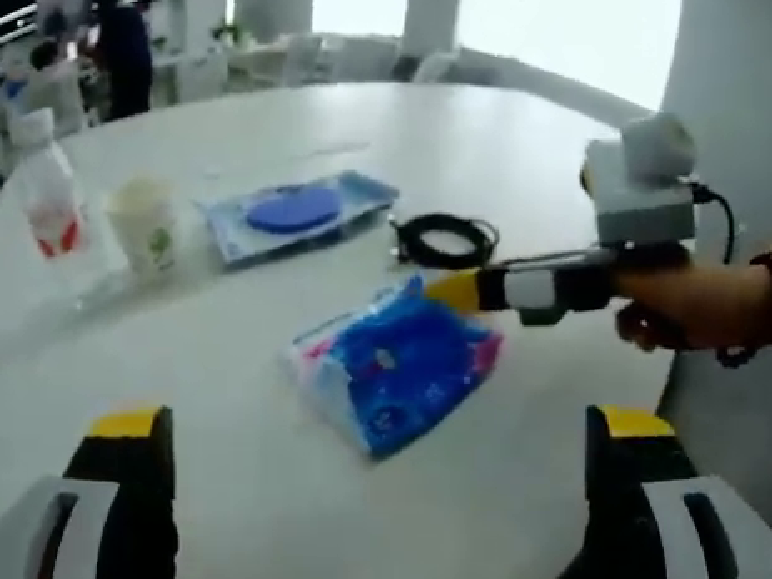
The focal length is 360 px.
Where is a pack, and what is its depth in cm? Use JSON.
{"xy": [401, 359], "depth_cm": 21.4}
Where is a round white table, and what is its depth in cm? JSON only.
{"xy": [330, 539], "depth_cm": 14.1}
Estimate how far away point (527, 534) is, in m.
0.14
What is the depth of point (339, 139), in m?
0.63
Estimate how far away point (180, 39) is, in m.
4.05
